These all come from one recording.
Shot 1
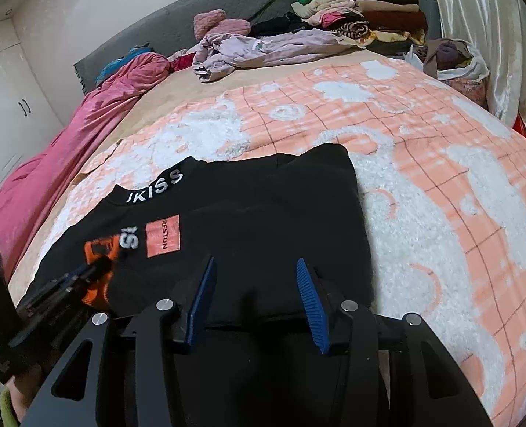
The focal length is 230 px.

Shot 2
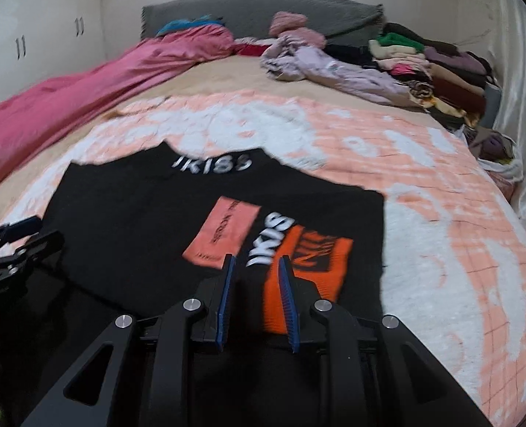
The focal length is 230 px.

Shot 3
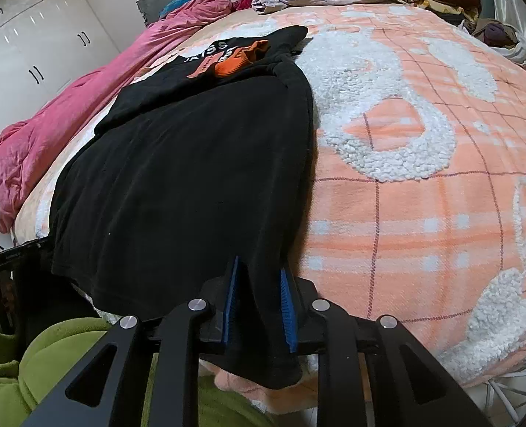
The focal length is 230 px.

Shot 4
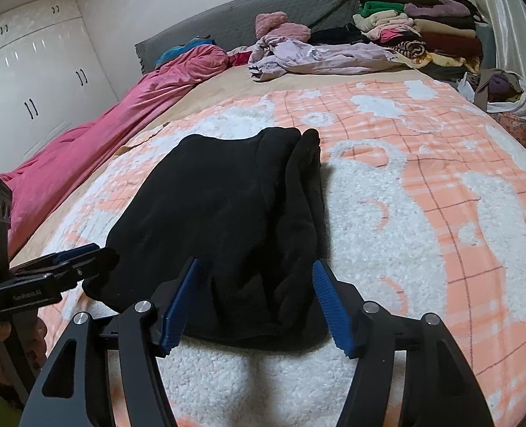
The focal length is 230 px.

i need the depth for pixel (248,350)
About 13.2 centimetres.
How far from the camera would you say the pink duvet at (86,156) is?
About 58.4 centimetres.
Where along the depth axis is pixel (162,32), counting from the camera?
About 148.8 centimetres.
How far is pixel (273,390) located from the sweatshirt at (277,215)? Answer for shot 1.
About 13.4 centimetres.
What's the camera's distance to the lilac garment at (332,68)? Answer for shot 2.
About 70.3 centimetres.
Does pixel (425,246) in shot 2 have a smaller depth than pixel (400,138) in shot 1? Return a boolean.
True
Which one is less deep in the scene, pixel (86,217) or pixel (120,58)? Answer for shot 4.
Pixel (86,217).
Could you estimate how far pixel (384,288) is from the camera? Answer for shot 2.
About 16.4 centimetres.
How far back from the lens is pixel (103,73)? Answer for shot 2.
About 50.3 centimetres.
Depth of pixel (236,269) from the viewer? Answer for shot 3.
About 10.3 centimetres.
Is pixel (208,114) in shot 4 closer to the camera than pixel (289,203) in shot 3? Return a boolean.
False
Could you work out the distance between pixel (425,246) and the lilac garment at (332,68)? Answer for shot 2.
About 78.7 centimetres.
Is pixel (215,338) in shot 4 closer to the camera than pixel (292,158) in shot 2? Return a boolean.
True
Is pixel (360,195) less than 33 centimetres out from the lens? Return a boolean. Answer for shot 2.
True
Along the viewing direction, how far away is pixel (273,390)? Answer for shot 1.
About 10.6 centimetres.
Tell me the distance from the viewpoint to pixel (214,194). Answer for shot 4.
About 17.6 centimetres.
